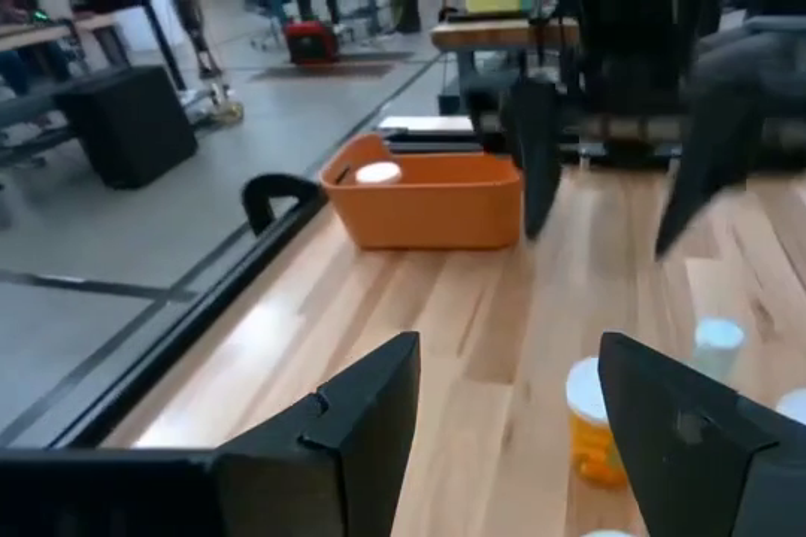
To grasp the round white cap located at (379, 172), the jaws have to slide left.
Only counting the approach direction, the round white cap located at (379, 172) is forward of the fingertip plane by 40.1 centimeters.
